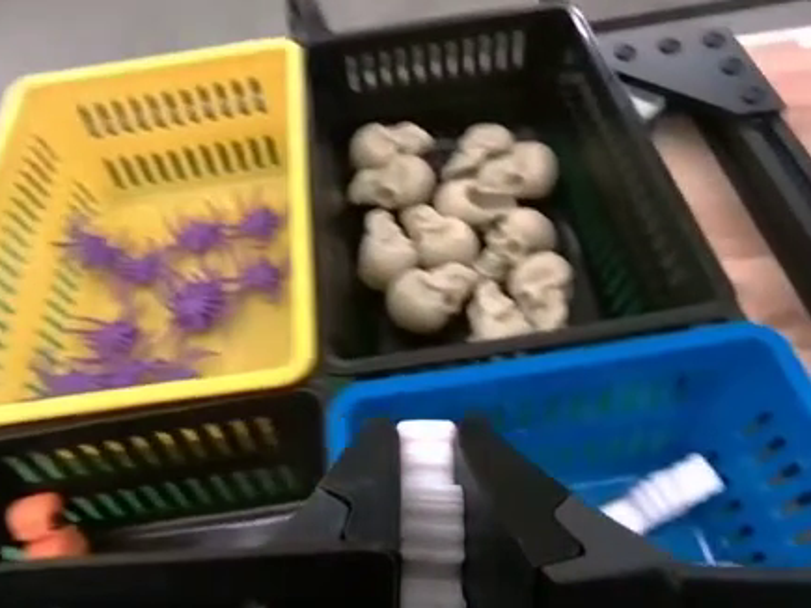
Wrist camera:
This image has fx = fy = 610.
How much distance separates the camera from the cream skull at <442, 234>?
[A] 4 inches
[B] 9 inches
[C] 17 inches
-> B
Need the closer of the blue bin at <608, 409> and the black bin at <506, 68> to the camera.
[A] the blue bin
[B] the black bin
-> A
